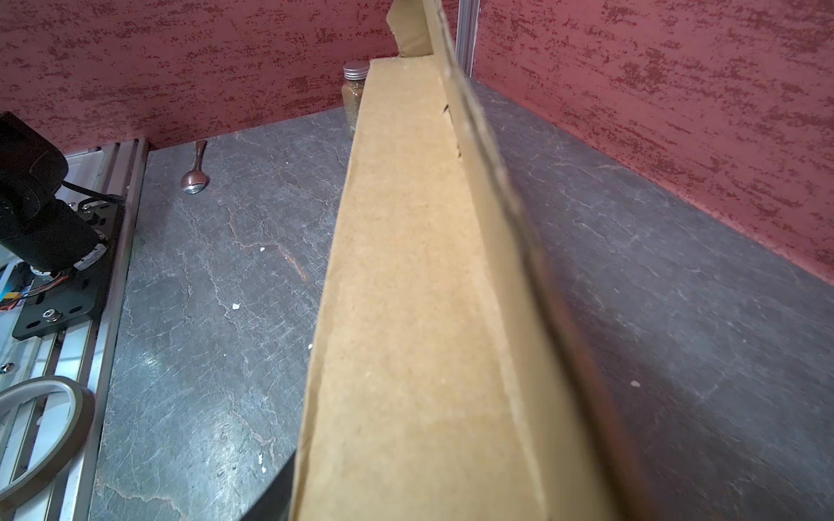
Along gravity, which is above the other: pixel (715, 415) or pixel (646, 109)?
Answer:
pixel (646, 109)
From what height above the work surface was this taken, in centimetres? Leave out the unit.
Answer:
27.1
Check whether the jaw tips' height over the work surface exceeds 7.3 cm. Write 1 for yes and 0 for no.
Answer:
1
